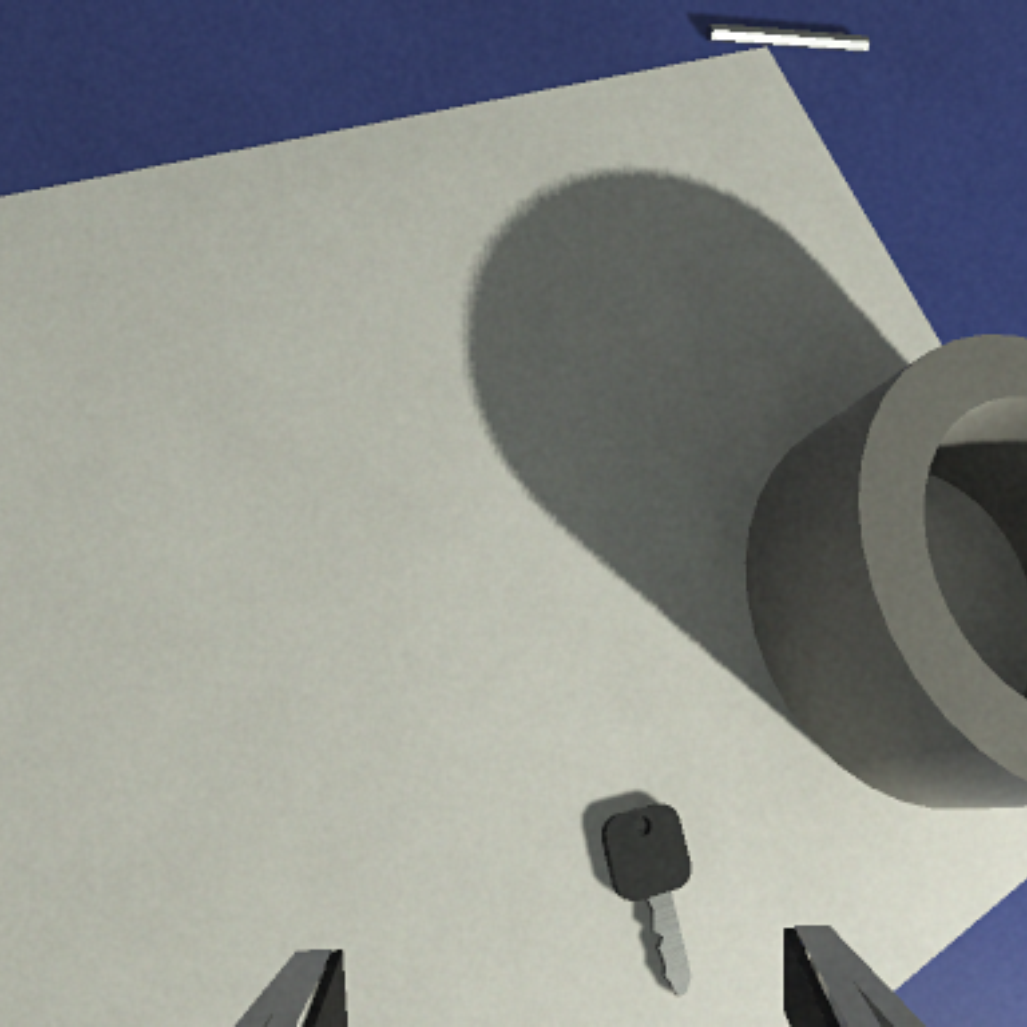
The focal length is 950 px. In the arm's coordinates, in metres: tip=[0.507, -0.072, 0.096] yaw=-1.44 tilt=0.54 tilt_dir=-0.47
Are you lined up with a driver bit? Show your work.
Driver bit: pixel (787, 38)
Where the gripper would land: (393, 909)
Error right in the picture ~ 0.119 m
Error up in the picture ~ 0.250 m
Picture right, in the arm's axes = (cos(yaw), sin(yaw)) = (cos(-1.44), sin(-1.44)) = (0.130, -0.991)
Picture up, in the arm's axes = (-sin(yaw), cos(yaw)) = (0.991, 0.130)
Move = error right * picture right + error up * picture up = 0.119 * (0.130, -0.991) + 0.250 * (0.991, 0.130) = (0.263, -0.085) m
New position = tip + move = (0.507, -0.072) + (0.263, -0.085) = (0.770, -0.157) m
Distance to move = sqrt(0.263**2 + (-0.085)**2) = 0.276 m
Lined up (within 0.02 m)? 0.276 >= 0.02, so no
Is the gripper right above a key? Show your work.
Key: pixel (653, 878)
Where the gripper would land: (393, 909)
Error right in the picture ~ 0.055 m
Error up in the picture ~ 0.003 m
Picture right, in the arm's axes = (cos(yaw), sin(yaw)) = (cos(-1.44), sin(-1.44)) = (0.130, -0.991)
Picture up, in the arm's axes = (-sin(yaw), cos(yaw)) = (0.991, 0.130)
Move = error right * picture right + error up * picture up = 0.055 * (0.130, -0.991) + 0.003 * (0.991, 0.130) = (0.010, -0.054) m
New position = tip + move = (0.507, -0.072) + (0.010, -0.054) = (0.517, -0.126) m
Distance to move = sqrt(0.010**2 + (-0.054)**2) = 0.055 m
Lined up (within 0.02 m)? 0.055 >= 0.02, so no
